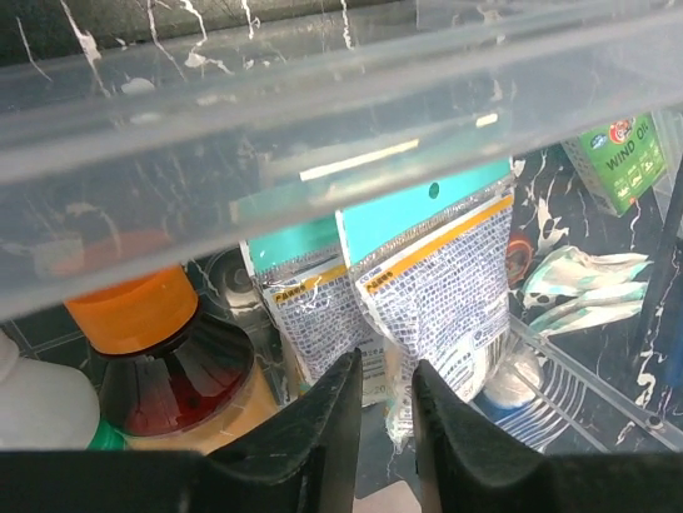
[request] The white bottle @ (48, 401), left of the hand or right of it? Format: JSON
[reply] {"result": "left"}
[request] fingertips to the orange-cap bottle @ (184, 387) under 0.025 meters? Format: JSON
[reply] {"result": false}
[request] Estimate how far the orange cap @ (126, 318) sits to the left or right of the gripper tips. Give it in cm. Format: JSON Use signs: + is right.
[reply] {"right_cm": -6.1}
